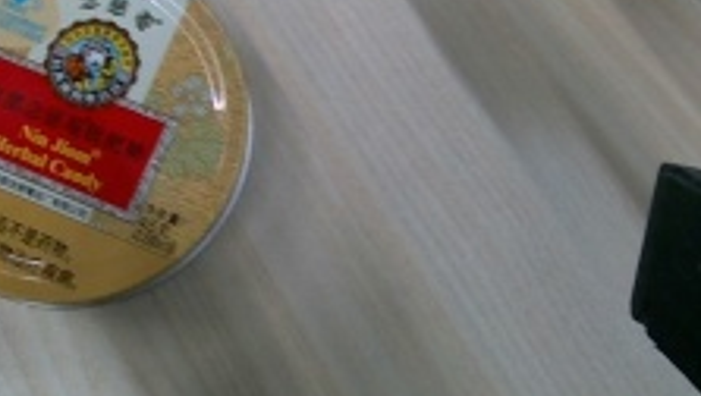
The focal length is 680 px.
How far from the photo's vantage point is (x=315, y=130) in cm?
15.3

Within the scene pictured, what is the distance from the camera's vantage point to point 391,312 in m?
0.150

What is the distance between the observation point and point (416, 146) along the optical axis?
0.156 metres

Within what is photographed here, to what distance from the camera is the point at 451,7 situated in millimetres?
162

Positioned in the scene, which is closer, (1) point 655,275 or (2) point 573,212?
(1) point 655,275

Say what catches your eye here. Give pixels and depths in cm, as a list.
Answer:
- round gold tin [67, 124]: 12.2 cm

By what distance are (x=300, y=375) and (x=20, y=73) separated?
8.3 cm

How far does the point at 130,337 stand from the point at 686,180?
0.104 m

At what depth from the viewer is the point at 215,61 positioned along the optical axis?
129 mm

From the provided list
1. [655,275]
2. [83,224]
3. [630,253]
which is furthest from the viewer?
[630,253]

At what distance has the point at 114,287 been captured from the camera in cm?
12.0

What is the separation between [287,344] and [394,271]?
0.090 ft

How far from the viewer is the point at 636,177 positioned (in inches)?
6.45

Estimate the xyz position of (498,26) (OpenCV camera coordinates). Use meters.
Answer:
(0.034, -0.040, 0.163)

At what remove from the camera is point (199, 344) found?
0.466ft

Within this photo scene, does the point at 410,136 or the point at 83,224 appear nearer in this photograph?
the point at 83,224

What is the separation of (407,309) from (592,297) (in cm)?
4.0

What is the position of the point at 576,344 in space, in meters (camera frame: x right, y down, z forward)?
(0.046, 0.030, 0.156)
